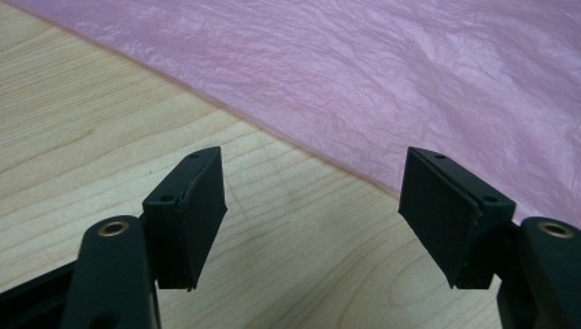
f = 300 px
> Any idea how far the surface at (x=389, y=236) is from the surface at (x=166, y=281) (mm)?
~86 mm
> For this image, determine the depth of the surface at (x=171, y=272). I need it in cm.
~7.3 cm
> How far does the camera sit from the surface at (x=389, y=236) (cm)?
~12.1 cm
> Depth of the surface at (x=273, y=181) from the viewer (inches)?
~5.2 in
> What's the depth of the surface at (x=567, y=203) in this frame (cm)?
~12.8 cm
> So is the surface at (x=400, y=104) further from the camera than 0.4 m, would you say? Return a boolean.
false
